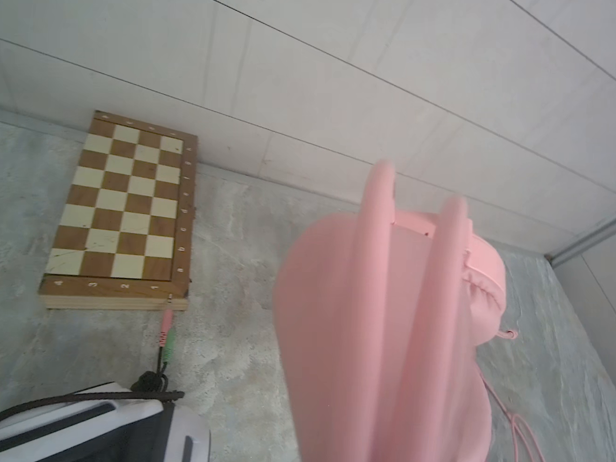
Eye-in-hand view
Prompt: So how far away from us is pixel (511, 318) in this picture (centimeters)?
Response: 57.0

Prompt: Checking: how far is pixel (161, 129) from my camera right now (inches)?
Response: 17.8

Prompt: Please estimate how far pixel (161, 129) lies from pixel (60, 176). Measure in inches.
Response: 5.0

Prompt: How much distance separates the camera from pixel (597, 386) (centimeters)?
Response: 55.7

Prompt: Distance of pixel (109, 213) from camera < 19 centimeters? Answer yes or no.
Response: no

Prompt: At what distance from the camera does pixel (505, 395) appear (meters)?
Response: 0.459

